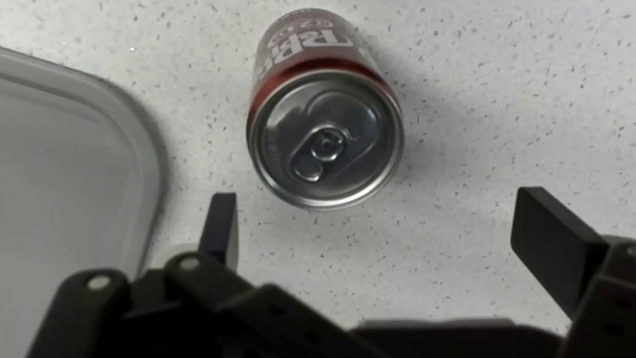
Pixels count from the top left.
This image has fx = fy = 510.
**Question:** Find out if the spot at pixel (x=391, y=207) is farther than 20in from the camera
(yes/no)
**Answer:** No

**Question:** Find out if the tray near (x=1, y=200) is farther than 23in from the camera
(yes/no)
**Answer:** No

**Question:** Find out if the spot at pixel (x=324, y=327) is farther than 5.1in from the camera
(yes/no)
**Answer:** No

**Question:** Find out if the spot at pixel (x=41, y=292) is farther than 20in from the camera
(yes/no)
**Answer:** No

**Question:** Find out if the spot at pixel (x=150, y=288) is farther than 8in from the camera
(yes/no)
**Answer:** No

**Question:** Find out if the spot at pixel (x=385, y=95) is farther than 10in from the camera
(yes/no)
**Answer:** No

